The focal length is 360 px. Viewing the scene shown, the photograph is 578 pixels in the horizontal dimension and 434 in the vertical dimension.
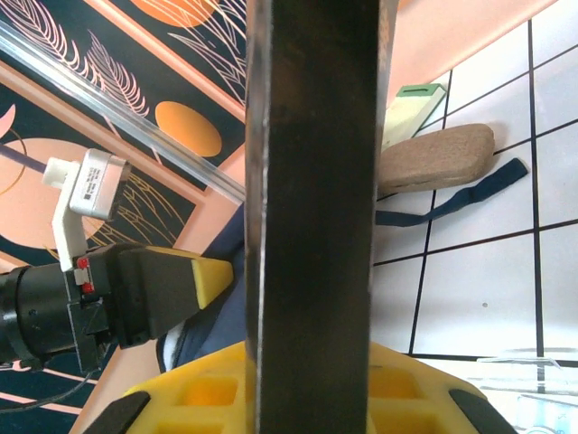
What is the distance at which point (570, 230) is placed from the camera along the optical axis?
0.822ft

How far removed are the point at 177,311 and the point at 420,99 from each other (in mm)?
423

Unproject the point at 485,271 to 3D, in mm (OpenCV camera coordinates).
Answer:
(159, 41, 286)

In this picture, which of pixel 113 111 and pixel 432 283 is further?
pixel 113 111

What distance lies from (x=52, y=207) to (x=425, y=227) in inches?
29.61

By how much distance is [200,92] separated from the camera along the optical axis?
746mm

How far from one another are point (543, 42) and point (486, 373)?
13.74 inches

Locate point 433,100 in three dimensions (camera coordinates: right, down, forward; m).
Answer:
(0.191, -0.159, 0.470)

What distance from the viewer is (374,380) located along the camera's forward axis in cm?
7.2

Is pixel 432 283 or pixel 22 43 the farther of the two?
pixel 22 43

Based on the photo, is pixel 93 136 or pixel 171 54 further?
pixel 93 136

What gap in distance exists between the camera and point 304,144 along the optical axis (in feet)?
0.15

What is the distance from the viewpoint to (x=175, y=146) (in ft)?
3.01

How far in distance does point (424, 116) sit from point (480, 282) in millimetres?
268

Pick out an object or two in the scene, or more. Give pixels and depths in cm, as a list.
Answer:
- white bracket (66,221): 21.8 cm
- small grey-white box (95,181): 22.5 cm

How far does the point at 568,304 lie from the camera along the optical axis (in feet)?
0.74

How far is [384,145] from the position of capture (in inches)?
19.52

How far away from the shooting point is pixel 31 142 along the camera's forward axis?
29.93 inches
